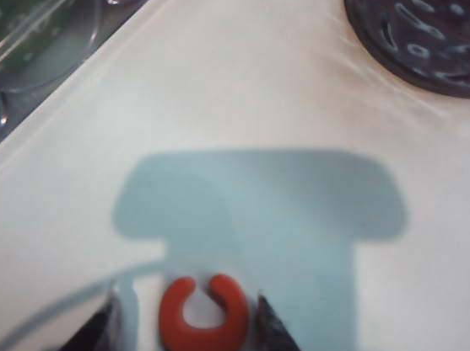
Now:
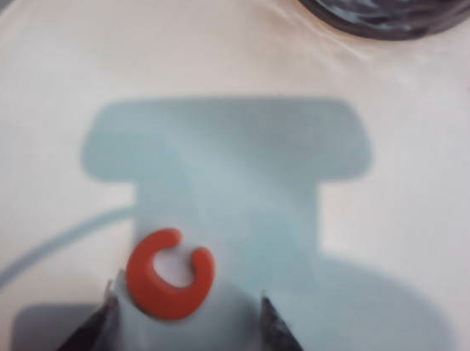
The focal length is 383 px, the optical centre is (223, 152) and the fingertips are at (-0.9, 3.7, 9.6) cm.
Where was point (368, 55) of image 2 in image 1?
[444, 112]
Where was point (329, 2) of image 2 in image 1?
[409, 60]
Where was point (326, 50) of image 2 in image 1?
[402, 105]
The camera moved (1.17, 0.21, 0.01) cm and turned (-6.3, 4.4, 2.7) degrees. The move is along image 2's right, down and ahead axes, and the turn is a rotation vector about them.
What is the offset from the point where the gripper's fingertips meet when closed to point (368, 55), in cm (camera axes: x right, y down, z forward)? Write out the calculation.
Same point in image 1: (444, 112)
Lens distortion: small
Corrected for the turn = (444, 112) rotated by (6.3, -4.4, -2.7) degrees = (407, 62)
Shift in x = 407 - 368 = 39 px
Pixels from centre = 407 - 223 = 184 px
Depth = (focal length * move right - pixels from centre * move ahead) / shift = (383 * 1.17 - 184 * 0.01) / 39 = (448.11 - 1.84) / 39 = 446.27 / 39 = 11.4 cm
Right of the camera = (x - centre x) * depth / focal length = (368 - 223) * 11.4 / 383 = 4.3 cm
Down from the camera = (y - centre y) * depth / focal length = (55 - 152) * 11.4 / 383 = -2.9 cm
Offset = (right, down, depth) - fingertips = (4.3, -2.9, 11.4) - (-0.9, 3.7, 9.6) = (5.2, -6.6, 1.8) cm
Is that point where the fingertips would close? no
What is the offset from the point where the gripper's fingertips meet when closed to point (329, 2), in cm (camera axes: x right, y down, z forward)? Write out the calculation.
Same point in image 1: (409, 60)
Lens distortion: small
Corrected for the turn = (409, 60) rotated by (6.3, -4.4, -2.7) degrees = (374, 10)
Shift in x = 374 - 329 = 45 px
Pixels from centre = 374 - 223 = 151 px
Depth = (focal length * move right - pixels from centre * move ahead) / shift = (383 * 1.17 - 151 * 0.01) / 45 = (448.11 - 1.51) / 45 = 446.6 / 45 = 9.9 cm
Right of the camera = (x - centre x) * depth / focal length = (329 - 223) * 9.9 / 383 = 2.7 cm
Down from the camera = (y - centre y) * depth / focal length = (2 - 152) * 9.9 / 383 = -3.9 cm
Offset = (right, down, depth) - fingertips = (2.7, -3.9, 9.9) - (-0.9, 3.7, 9.6) = (3.6, -7.6, 0.3) cm
Is that point where the fingertips would close? no
